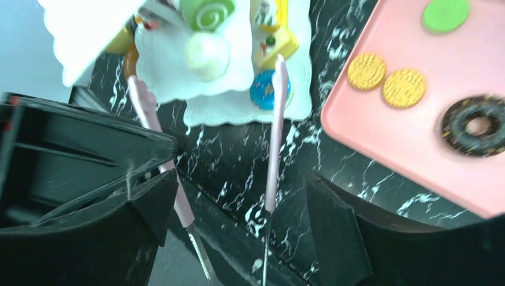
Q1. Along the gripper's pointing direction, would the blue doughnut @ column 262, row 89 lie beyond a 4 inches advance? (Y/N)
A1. Y

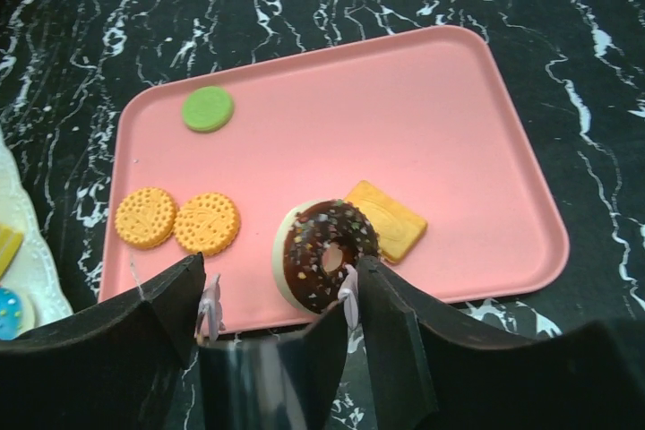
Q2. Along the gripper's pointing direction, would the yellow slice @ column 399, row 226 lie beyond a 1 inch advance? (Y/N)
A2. Y

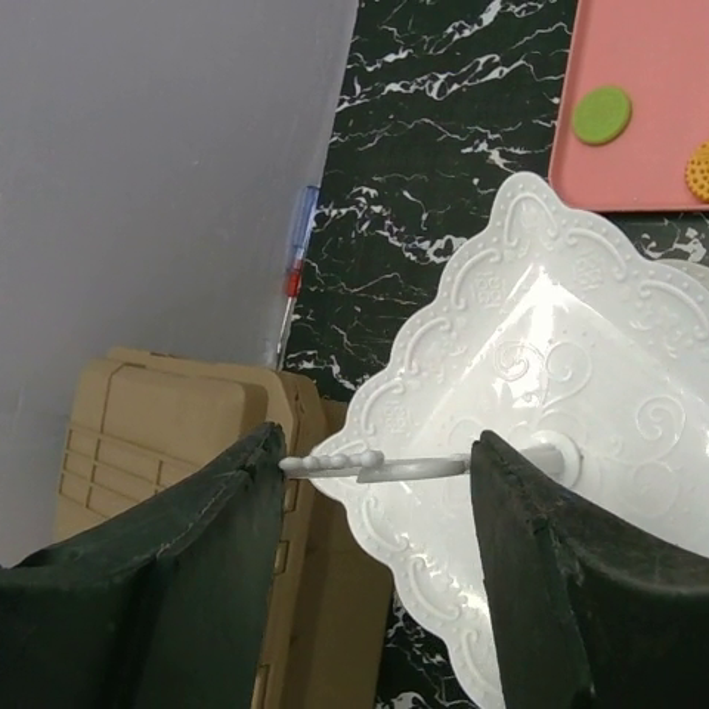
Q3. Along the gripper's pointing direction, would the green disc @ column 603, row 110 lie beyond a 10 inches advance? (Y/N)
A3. Y

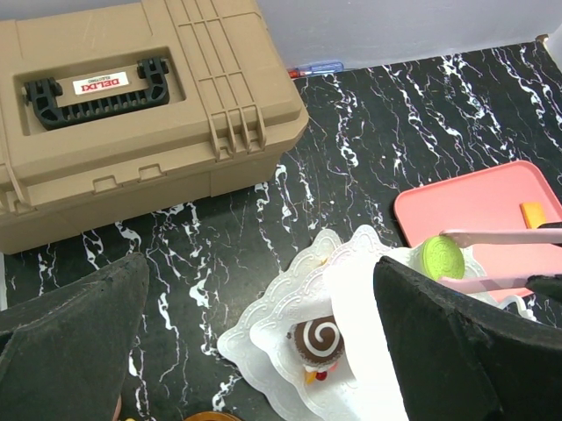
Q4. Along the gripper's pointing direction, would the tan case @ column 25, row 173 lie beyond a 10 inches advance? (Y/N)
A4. N

